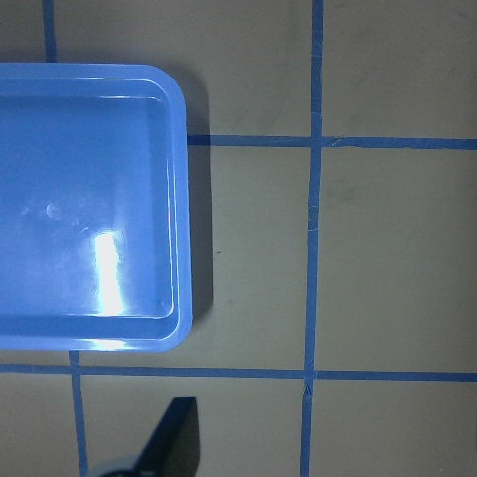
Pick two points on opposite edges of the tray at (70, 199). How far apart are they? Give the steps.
True size ≈ 26.7 cm
Opposite edges: (86, 64), (86, 351)
Apparent size = 351 - 64 = 287 px
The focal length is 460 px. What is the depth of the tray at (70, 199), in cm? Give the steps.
Distance = focal length · true size / apparent size = 460 · 26.7 / 287 = 42.8 cm
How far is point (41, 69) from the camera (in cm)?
39.4
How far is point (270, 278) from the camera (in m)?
0.464
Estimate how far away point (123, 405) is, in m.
0.492
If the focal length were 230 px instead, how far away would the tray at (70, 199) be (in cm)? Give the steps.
Distance = focal length · true size / apparent size = 230 · 26.7 / 287 = 21.4 cm
